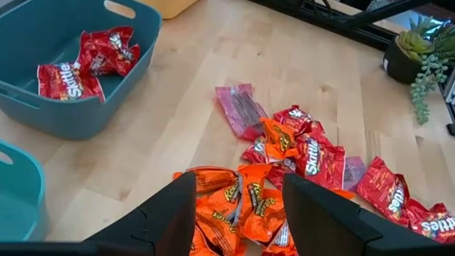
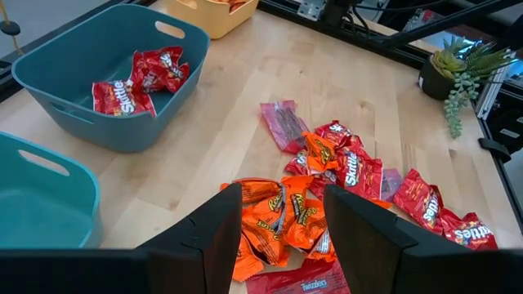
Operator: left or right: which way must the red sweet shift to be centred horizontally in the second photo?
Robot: left
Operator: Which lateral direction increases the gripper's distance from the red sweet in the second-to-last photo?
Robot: left
